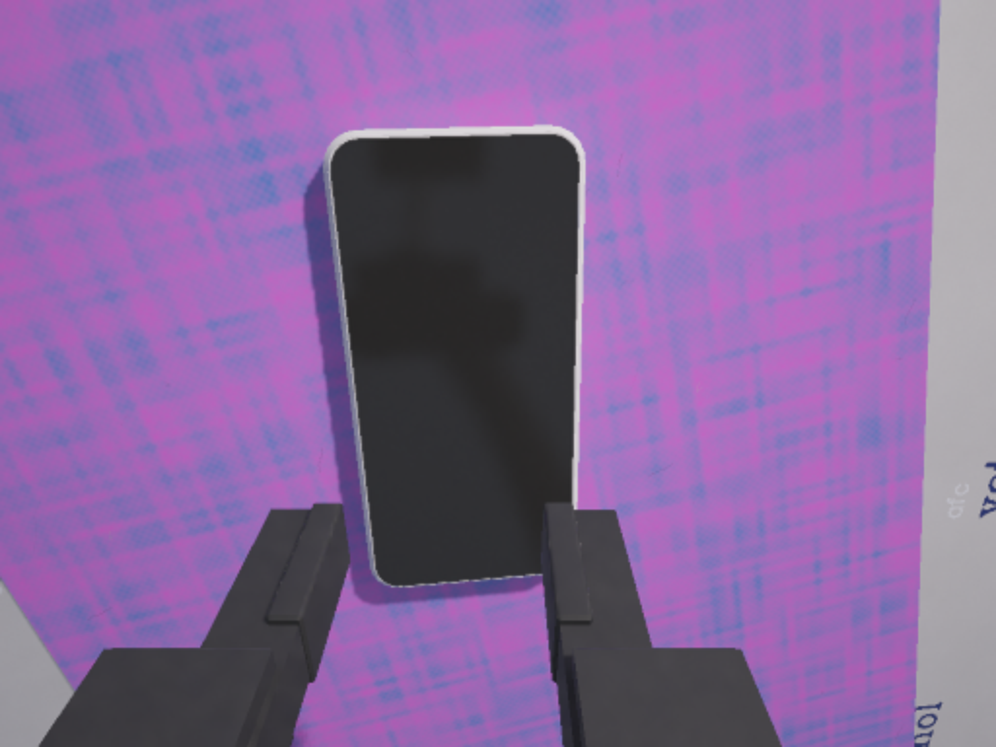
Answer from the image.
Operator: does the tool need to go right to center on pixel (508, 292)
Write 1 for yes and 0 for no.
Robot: 1
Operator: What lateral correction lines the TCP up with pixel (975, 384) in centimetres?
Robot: 17.3 cm right
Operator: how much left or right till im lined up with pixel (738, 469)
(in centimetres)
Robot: 9.3 cm right
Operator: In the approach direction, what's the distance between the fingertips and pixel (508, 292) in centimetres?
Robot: about 7.0 cm
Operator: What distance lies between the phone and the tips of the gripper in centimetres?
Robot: about 6.8 cm
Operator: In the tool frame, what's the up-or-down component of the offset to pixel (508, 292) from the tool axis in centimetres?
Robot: 2.4 cm up
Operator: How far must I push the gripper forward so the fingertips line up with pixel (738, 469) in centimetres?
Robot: about 7.9 cm
